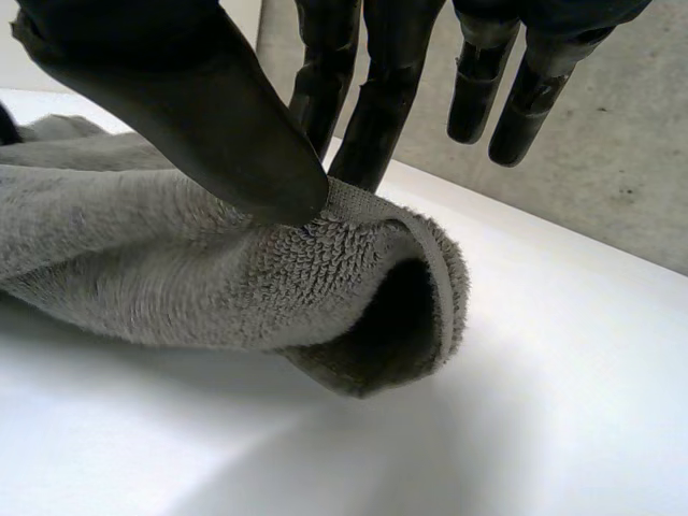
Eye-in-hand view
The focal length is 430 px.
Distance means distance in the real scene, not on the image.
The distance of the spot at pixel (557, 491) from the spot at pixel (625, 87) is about 546mm.
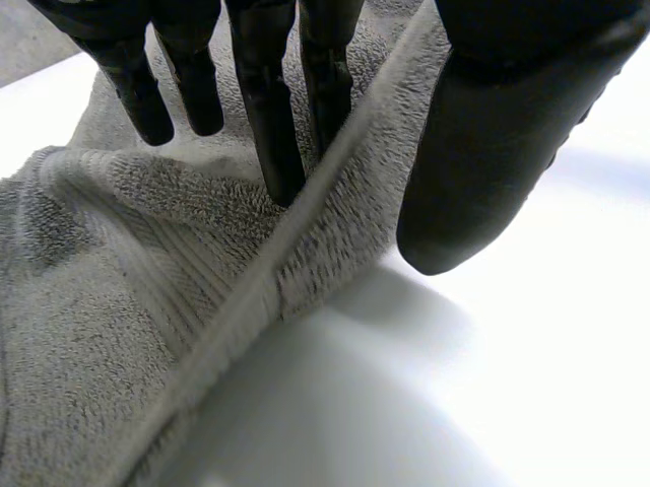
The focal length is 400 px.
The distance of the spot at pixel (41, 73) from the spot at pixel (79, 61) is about 59mm.
